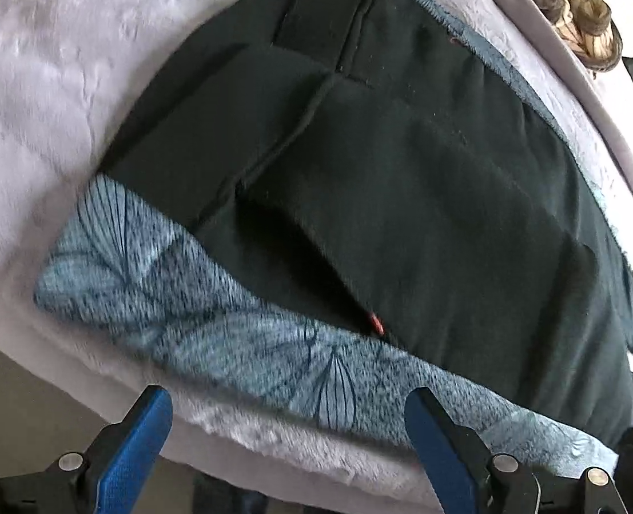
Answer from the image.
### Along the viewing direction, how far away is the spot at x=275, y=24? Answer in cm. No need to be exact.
19

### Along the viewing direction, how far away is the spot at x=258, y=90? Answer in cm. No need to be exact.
16

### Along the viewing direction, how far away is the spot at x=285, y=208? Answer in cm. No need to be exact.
15

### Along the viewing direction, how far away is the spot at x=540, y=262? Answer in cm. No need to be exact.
19

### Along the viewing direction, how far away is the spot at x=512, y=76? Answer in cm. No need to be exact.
29

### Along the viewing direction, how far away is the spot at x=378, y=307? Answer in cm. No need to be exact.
16

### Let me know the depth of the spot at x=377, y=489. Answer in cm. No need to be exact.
16

